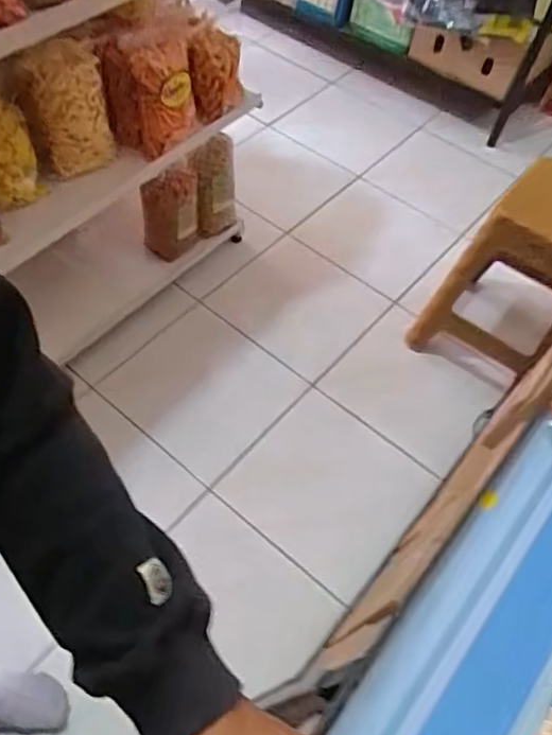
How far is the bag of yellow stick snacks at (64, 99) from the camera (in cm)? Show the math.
Edges: (48, 40), (77, 177)
Physical size ≈ 28.0 cm
Size in pixels = √((77 - 48)² + (177 - 40)²) = 140 px
Focal length ≈ 620 px
Distance from the camera = focal length × physical size / size in pixels = 620 × 28.0 / 140 = 124.0 cm
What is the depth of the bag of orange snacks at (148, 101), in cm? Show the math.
Edges: (139, 29), (158, 158)
Physical size ≈ 28.2 cm
Size in pixels = √((158 - 139)² + (158 - 29)²) = 130 px
Distance from the camera = focal length × physical size / size in pixels = 620 × 28.2 / 130 = 134.5 cm
